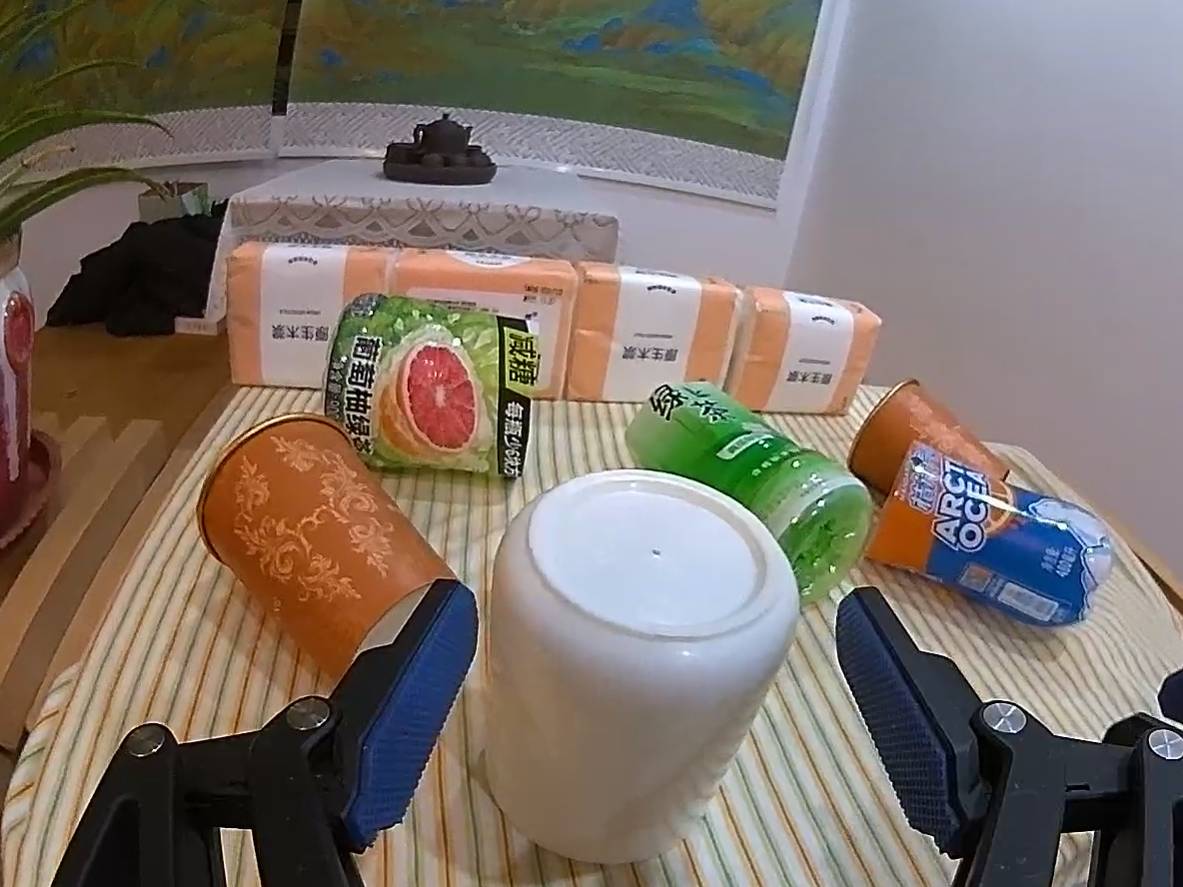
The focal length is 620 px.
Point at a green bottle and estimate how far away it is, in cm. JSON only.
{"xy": [755, 477], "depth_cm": 24.7}
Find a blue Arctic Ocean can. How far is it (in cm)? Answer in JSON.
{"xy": [995, 542], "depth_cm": 25.5}
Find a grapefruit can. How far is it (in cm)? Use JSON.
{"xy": [431, 388], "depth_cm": 25.4}
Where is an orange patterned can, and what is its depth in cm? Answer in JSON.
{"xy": [316, 532], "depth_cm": 16.2}
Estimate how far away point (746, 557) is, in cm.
13.8
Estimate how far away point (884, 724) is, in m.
0.09
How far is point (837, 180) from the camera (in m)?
1.62
